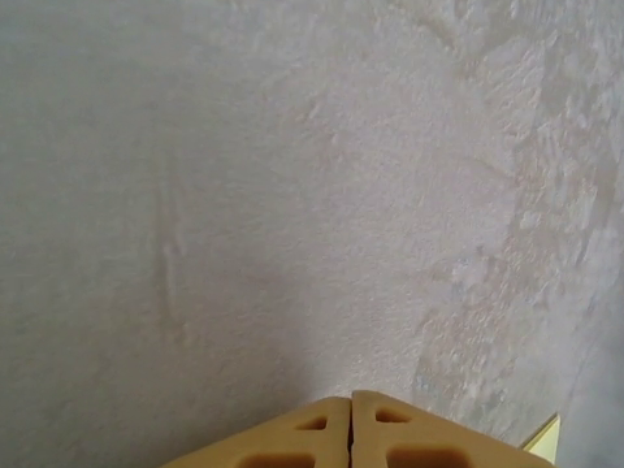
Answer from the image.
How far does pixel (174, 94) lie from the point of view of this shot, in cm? 7.1 cm.
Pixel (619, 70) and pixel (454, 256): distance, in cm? 10.9 cm.
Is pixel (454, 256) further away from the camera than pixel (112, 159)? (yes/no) Yes.
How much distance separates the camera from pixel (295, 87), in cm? 8.4 cm.
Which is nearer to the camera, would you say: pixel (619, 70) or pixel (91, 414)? Pixel (91, 414).
